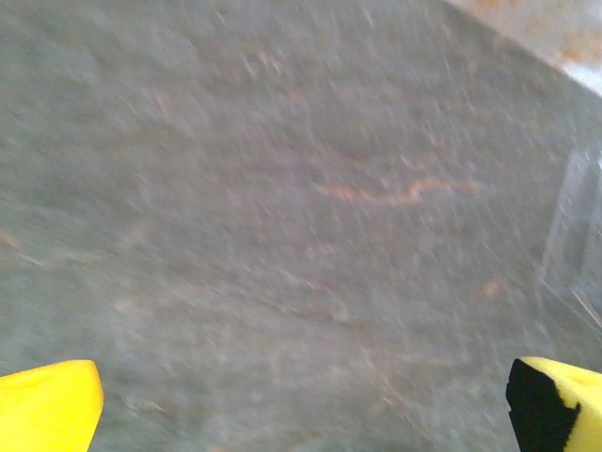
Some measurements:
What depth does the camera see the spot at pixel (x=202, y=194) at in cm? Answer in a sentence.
The distance from the camera to the spot at pixel (x=202, y=194) is 29.3 cm.
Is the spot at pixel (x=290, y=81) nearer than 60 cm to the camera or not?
Yes
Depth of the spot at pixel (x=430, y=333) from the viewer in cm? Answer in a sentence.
From where the picture was taken, the spot at pixel (x=430, y=333) is about 33.5 cm away.
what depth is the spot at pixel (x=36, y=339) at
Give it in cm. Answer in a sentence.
From the viewpoint of this photo, the spot at pixel (x=36, y=339) is 22.6 cm away.
